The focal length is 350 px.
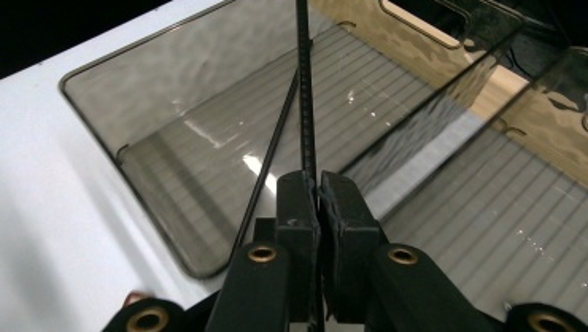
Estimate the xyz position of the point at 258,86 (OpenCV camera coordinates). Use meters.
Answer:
(-0.031, -0.069, 0.299)

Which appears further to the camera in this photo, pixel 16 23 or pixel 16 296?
pixel 16 23

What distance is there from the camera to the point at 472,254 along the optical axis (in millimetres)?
223

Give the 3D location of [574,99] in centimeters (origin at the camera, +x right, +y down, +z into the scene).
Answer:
(18.6, -4.4, 23.8)

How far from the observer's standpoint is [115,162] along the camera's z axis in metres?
0.17

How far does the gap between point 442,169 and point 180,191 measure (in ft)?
0.63

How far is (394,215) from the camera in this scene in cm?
23.8

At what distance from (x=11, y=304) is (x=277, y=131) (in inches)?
8.26

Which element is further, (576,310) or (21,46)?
(21,46)

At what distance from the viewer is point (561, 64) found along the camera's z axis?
0.23m

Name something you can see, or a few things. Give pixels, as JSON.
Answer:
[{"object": "thin black chopstick", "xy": [304, 78]}]

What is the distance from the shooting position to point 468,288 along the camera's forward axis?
0.694 feet

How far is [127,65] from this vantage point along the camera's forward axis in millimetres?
223

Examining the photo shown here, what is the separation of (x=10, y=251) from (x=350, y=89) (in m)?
0.28

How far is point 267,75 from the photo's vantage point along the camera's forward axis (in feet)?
1.00

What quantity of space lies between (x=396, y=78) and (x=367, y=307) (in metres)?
0.27

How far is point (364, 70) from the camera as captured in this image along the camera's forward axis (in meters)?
0.31
